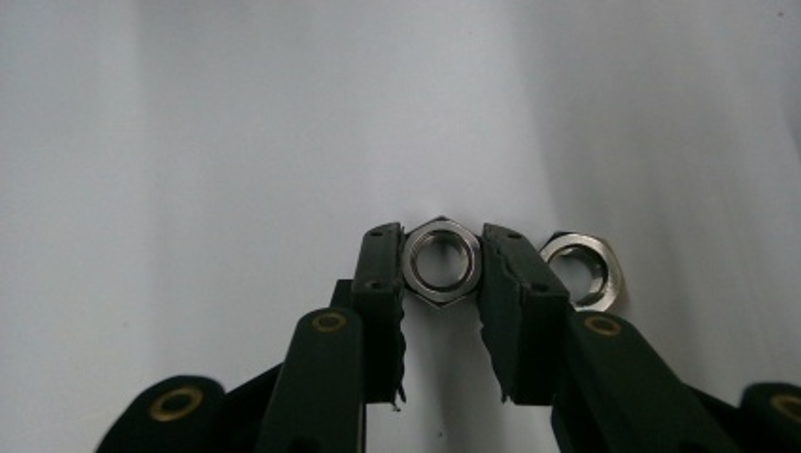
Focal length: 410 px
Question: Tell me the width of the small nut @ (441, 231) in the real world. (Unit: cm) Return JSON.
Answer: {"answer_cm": 1.8}

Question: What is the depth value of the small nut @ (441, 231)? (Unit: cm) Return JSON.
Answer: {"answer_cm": 9.2}

